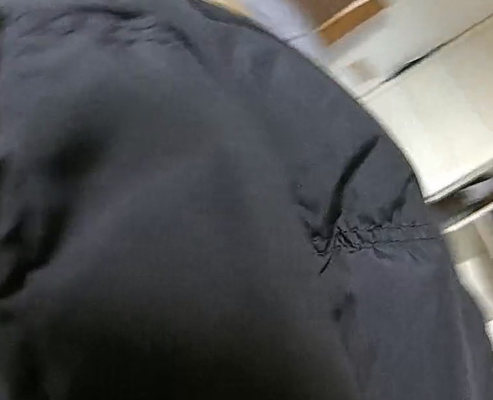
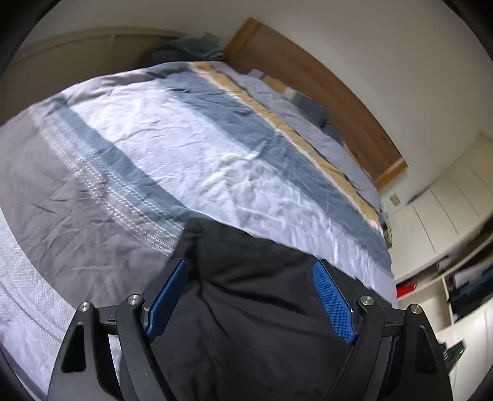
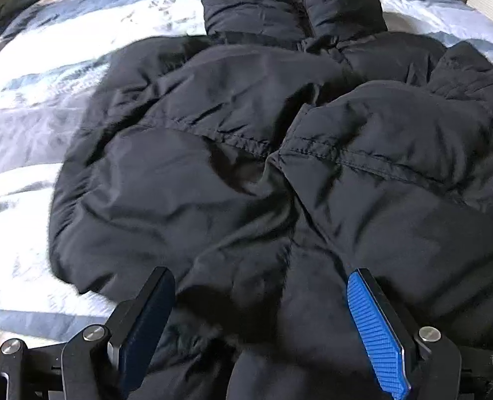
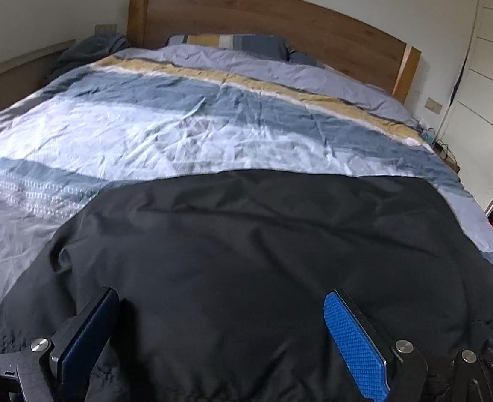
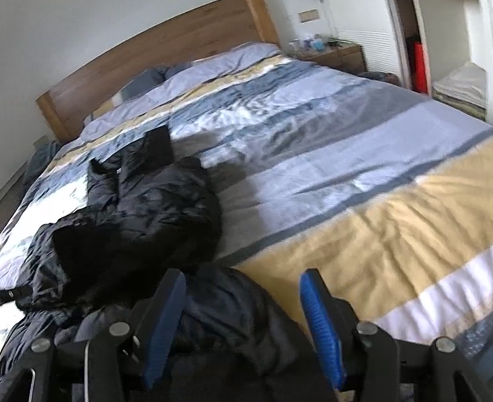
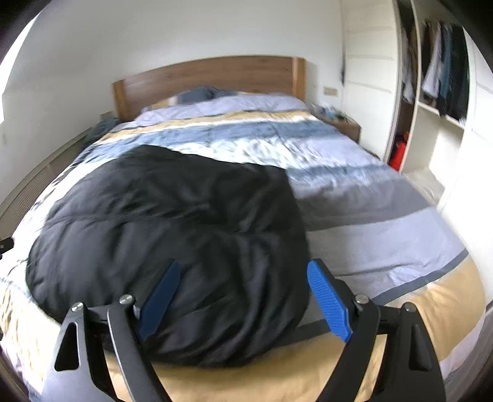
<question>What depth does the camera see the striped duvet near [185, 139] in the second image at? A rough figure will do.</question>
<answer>43 cm</answer>
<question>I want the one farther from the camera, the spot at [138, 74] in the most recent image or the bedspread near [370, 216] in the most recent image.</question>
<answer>the spot at [138, 74] in the most recent image</answer>
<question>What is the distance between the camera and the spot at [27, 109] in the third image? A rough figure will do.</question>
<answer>35 cm</answer>
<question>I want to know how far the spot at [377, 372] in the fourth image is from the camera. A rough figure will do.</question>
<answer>6 cm</answer>
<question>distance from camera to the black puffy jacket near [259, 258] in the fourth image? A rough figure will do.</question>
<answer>14 cm</answer>
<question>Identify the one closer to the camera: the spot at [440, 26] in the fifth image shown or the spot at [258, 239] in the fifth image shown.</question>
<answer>the spot at [258, 239] in the fifth image shown</answer>
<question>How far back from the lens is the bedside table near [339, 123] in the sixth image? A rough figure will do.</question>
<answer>144 cm</answer>
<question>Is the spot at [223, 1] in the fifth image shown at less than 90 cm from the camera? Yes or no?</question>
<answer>no</answer>
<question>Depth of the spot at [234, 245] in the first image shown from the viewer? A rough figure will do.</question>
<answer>9 cm</answer>
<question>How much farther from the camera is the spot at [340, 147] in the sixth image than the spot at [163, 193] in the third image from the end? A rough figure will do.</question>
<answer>54 cm</answer>
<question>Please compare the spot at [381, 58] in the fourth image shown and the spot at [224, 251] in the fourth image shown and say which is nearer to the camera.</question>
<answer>the spot at [224, 251] in the fourth image shown</answer>
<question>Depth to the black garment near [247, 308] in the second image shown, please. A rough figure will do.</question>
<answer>27 cm</answer>
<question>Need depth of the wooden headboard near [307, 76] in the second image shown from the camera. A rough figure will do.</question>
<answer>112 cm</answer>
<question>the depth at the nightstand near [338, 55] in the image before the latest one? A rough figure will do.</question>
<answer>166 cm</answer>
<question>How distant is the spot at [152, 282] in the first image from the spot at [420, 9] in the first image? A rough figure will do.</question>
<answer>219 cm</answer>
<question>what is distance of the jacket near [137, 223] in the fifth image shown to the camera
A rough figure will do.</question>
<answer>42 cm</answer>
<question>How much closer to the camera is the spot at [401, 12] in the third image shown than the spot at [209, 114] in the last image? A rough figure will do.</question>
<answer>69 cm</answer>
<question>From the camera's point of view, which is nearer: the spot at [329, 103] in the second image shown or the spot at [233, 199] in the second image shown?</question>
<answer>the spot at [233, 199] in the second image shown</answer>
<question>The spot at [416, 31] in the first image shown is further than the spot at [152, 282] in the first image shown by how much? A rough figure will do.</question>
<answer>182 cm</answer>
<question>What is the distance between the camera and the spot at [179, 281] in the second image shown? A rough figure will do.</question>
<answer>9 cm</answer>
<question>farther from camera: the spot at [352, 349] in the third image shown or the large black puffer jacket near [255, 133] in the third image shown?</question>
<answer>the large black puffer jacket near [255, 133] in the third image shown</answer>
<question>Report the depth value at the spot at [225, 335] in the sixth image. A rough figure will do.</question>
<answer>15 cm</answer>
